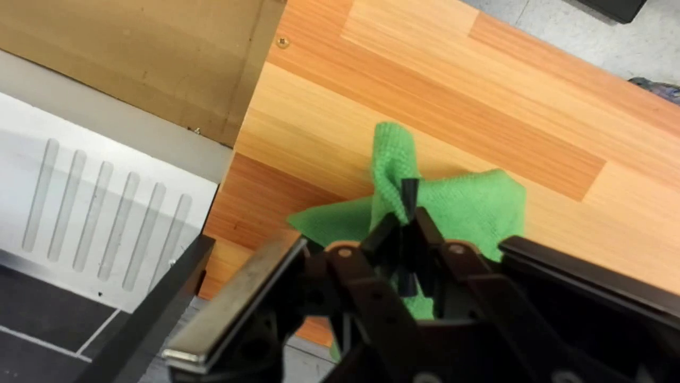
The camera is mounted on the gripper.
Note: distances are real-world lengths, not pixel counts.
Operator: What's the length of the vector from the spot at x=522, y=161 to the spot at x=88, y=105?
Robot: approximately 12.6 inches
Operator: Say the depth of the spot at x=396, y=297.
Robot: approximately 3.8 inches
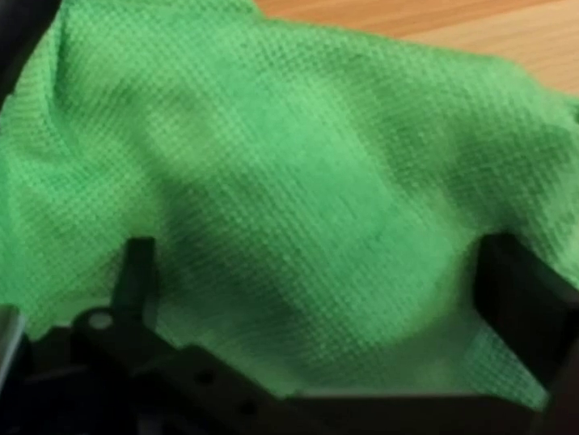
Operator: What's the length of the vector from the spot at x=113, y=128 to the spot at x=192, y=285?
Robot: approximately 1.8 inches
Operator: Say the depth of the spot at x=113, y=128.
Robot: approximately 5.6 inches
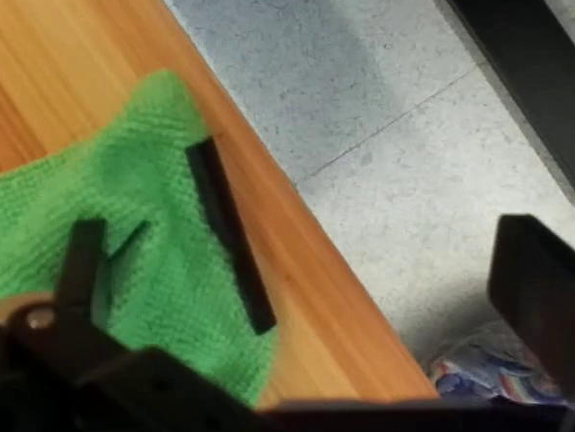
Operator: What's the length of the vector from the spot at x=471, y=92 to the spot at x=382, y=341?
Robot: approximately 25.3 inches
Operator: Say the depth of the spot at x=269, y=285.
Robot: approximately 7.3 inches
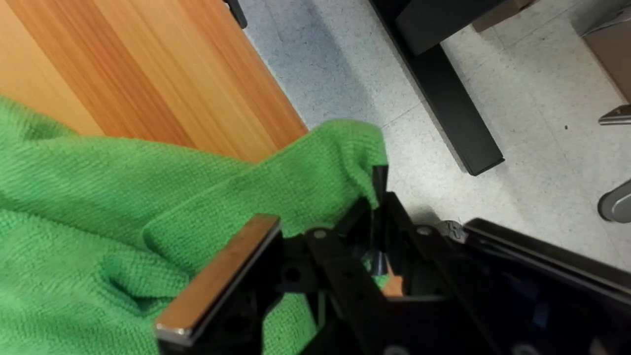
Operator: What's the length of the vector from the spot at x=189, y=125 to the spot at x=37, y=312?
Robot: approximately 3.7 inches
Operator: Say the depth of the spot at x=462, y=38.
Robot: approximately 29.8 inches
